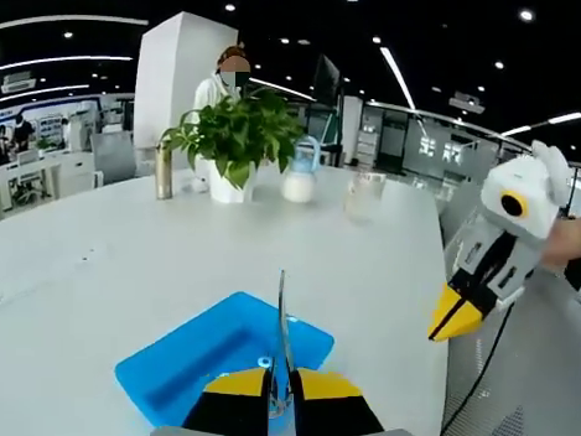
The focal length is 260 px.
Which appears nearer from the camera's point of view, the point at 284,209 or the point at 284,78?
the point at 284,209

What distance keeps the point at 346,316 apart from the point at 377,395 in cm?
13.2

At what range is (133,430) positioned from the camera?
13.8 centimetres

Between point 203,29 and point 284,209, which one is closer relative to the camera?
point 284,209

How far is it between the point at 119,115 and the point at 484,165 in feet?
24.785

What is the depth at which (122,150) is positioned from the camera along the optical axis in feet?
7.011

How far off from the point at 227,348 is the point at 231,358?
0.013m

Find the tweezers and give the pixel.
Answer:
(281, 325)

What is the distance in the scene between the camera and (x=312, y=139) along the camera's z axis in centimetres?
76.8

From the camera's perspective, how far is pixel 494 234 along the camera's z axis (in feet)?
0.634

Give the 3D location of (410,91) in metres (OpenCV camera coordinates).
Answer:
(2.501, -2.716, 4.605)

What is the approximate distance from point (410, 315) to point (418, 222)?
1.760 ft

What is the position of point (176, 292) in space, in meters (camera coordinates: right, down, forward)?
(-0.165, 0.106, 0.339)

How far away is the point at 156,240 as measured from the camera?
18.95 inches

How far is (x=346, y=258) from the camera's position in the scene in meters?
0.499

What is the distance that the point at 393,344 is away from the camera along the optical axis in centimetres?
28.4

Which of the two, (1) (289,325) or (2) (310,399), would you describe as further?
(1) (289,325)

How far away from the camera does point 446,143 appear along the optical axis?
488.2cm
